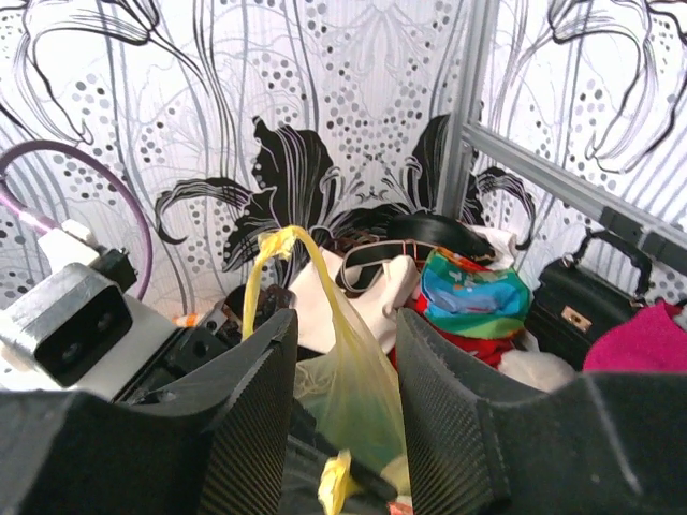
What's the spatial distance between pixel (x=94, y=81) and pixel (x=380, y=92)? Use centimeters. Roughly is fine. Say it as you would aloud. Forty-seven centimetres
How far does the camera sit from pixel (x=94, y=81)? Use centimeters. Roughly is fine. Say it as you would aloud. Sixty-one centimetres
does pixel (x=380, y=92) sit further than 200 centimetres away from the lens No
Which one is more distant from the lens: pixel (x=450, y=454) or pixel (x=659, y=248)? Pixel (x=659, y=248)
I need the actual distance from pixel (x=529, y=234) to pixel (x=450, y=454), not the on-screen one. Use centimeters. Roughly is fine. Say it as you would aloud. Seventy-five centimetres
